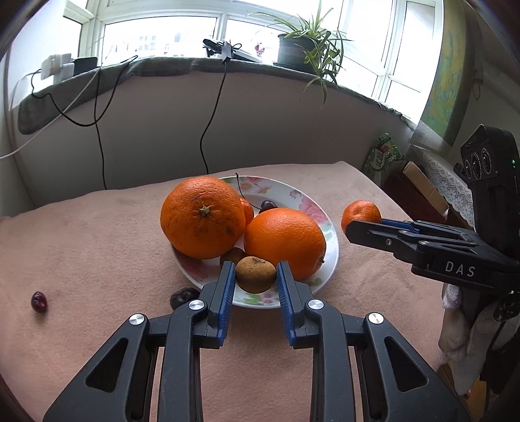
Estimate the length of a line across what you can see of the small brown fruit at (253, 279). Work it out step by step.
Physical span ≈ 2.3 cm
Endpoints: (249, 292), (260, 258)
Span in pixels = √((260 - 249)² + (292 - 258)²) = 36 px
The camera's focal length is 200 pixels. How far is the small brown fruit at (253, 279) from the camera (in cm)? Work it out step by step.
Distance from the camera = focal length × physical span / span in pixels = 200 × 2.3 / 36 = 12.8 cm
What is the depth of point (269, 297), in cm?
15.4
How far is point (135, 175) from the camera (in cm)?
37.5
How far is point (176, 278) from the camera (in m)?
0.177
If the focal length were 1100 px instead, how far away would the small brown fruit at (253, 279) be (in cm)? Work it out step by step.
Distance from the camera = focal length × physical span / span in pixels = 1100 × 2.3 / 36 = 70.3 cm
